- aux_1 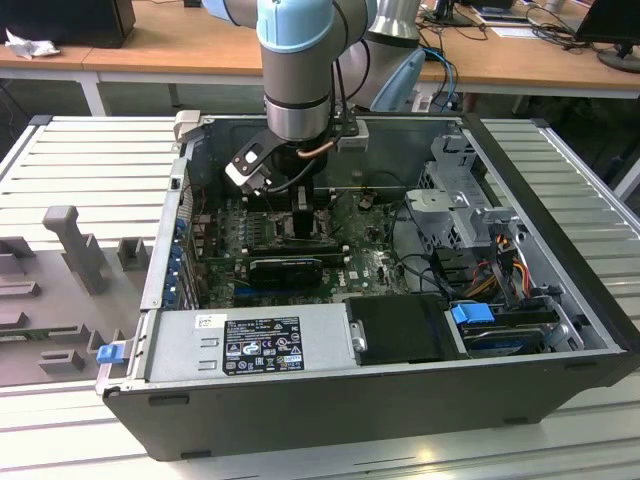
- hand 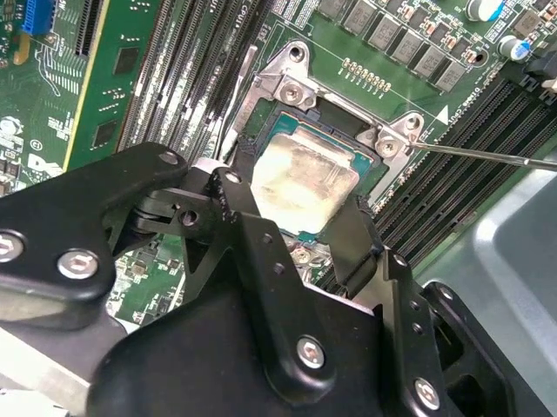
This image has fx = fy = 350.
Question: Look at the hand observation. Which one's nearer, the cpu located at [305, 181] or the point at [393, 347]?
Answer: The point at [393, 347].

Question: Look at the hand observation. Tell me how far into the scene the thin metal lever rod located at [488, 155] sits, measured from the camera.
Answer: 0.109 m.

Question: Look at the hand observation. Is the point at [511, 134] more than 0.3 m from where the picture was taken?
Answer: No.

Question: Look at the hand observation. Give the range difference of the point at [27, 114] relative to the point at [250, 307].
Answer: 0.071 m.

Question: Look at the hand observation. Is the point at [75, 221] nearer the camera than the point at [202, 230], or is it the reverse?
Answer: The point at [75, 221].

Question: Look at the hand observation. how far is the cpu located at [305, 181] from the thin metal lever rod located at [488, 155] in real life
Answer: 0.069 m.

